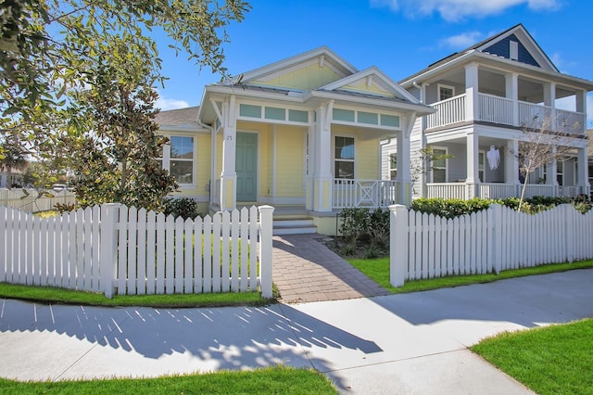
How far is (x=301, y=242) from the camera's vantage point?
26.6 ft

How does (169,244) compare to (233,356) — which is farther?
(169,244)

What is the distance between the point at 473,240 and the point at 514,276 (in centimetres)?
107

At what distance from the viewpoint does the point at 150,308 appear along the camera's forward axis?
4.30 metres

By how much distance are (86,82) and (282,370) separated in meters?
3.55

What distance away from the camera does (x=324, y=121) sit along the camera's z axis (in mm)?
9609

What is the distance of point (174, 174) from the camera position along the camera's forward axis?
12070 mm

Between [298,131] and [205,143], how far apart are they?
364 centimetres

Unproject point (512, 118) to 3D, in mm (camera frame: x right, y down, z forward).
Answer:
(9369, -3431, 14023)

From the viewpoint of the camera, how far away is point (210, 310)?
14.1 feet

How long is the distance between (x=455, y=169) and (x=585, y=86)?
25.2 feet

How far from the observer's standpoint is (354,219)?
28.1 feet

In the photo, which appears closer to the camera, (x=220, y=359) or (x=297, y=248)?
(x=220, y=359)

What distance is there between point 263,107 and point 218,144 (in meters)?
3.03

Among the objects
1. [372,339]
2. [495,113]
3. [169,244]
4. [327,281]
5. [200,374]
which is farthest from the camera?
[495,113]

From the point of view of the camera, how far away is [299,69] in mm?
11289

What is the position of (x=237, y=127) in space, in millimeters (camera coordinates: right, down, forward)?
(-2139, -2543, 11773)

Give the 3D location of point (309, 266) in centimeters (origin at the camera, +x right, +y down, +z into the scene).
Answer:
(26, 134, 630)

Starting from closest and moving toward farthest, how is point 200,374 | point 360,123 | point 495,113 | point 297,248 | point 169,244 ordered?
point 200,374 → point 169,244 → point 297,248 → point 360,123 → point 495,113

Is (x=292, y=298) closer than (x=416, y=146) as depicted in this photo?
Yes

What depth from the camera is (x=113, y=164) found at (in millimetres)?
6543

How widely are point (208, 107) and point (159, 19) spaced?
6.71 meters

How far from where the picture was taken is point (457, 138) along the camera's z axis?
45.8ft
